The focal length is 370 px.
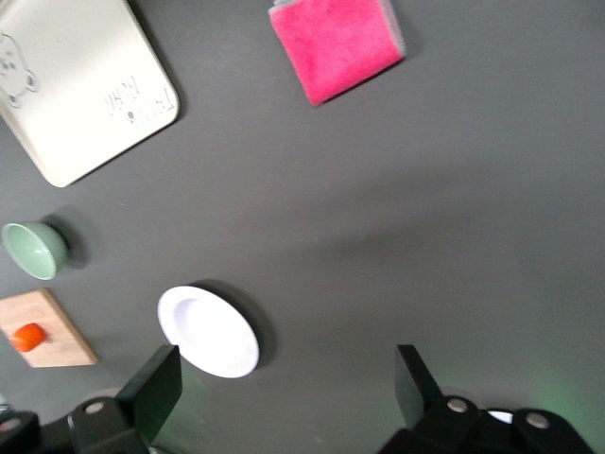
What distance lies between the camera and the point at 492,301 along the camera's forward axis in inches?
19.22

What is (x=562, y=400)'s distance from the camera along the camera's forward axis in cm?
51.4

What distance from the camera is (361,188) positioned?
48.7 cm

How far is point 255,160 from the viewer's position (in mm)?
526

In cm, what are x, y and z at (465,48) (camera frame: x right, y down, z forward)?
(16.5, -18.6, 37.6)

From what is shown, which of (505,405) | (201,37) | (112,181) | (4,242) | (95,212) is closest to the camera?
(201,37)

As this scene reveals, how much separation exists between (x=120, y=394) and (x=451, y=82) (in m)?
0.41

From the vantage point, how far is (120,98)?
56.4cm

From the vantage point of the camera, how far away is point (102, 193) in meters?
0.68

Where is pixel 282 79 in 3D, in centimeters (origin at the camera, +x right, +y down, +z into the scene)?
(-3.0, -18.7, 46.0)

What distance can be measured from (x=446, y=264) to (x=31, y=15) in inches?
28.16

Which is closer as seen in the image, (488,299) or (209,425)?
(488,299)

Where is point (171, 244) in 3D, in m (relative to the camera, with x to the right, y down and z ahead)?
(-0.247, 0.030, 0.672)

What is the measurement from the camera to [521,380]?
52.5 cm

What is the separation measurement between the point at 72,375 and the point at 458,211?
1.19 m

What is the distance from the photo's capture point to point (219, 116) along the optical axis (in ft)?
1.69

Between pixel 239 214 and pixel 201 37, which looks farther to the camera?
pixel 239 214

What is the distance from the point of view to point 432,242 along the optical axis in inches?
19.04

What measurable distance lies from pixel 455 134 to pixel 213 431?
35.82 inches

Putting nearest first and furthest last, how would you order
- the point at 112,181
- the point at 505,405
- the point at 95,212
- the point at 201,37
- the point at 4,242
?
the point at 201,37 < the point at 505,405 < the point at 112,181 < the point at 95,212 < the point at 4,242

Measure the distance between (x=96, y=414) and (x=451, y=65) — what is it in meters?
0.42

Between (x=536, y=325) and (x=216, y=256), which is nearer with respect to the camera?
(x=536, y=325)

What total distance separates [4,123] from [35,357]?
0.77 m
